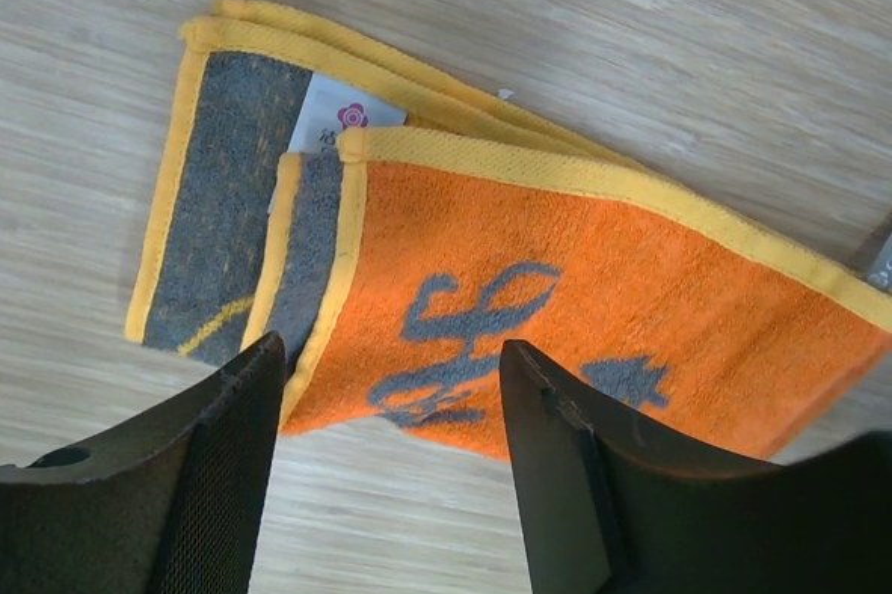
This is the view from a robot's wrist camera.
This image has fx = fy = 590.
The yellow hem at <195, 61> sits 170 mm from the camera.
Centering the tool tip on the orange towel at <474, 243> calls for a sideways translation of 24 mm right.
Along where the gripper points, the separation between its tips and the orange towel at <474, 243> is 46 mm.
The left/right gap between the gripper fingers and the yellow hem at <195, 61> measures 58 mm left.
